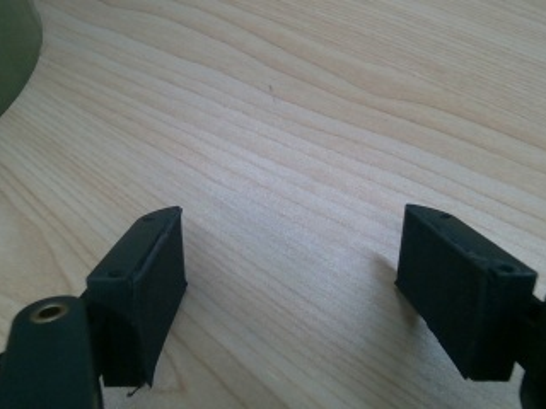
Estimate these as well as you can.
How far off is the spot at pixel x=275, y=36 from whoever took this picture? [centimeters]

16.4 cm

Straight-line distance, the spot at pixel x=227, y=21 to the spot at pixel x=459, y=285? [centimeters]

15.1 cm

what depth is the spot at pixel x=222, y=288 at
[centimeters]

10.7 cm

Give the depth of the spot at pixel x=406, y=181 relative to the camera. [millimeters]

127 mm

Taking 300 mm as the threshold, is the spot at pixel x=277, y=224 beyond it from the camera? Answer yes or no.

no

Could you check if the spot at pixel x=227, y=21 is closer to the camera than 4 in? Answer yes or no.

no

